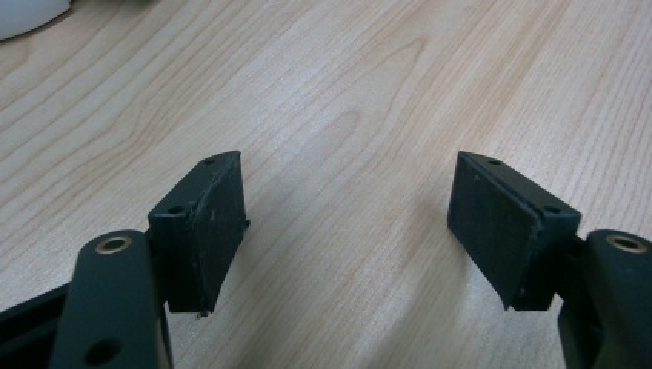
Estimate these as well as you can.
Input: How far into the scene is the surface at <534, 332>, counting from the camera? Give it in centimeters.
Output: Its depth is about 9.1cm.
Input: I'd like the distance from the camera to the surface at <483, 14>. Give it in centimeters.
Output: 14.8cm from the camera.
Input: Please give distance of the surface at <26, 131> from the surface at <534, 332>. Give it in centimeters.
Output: About 17.7cm apart.
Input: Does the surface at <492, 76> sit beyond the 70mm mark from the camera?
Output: yep
